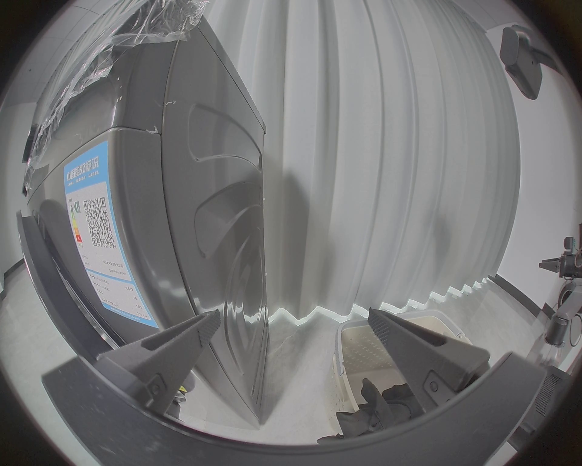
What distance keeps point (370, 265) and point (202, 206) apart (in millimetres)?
806

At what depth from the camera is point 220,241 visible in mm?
164

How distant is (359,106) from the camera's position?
0.49m

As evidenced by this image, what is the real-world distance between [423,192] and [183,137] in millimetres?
893

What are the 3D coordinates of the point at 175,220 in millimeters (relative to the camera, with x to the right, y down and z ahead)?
(-75, -8, 89)

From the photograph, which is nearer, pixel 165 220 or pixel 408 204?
pixel 165 220

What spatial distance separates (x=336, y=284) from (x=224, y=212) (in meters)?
0.71

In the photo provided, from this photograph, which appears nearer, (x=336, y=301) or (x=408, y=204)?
(x=408, y=204)

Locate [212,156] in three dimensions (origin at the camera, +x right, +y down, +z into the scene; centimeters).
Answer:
(-7.4, -7.3, 13.3)

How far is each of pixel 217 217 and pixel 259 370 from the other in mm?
447

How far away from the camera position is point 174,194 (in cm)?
8.6

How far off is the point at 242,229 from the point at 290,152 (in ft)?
1.47

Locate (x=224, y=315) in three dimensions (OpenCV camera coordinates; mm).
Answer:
(-79, 99, 167)

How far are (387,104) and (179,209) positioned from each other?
0.83 metres

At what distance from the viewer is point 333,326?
28.99 inches

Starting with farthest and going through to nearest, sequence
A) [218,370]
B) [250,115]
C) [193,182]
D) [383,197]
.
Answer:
1. [383,197]
2. [250,115]
3. [218,370]
4. [193,182]

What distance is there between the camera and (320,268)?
0.72 m

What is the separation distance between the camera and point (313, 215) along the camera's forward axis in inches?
23.29

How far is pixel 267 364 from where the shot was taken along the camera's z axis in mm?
535

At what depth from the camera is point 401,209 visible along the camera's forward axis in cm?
59.6

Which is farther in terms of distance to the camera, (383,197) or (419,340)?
(383,197)

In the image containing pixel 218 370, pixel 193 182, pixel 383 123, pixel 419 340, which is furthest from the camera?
pixel 383 123

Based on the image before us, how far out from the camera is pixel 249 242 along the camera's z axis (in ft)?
0.95
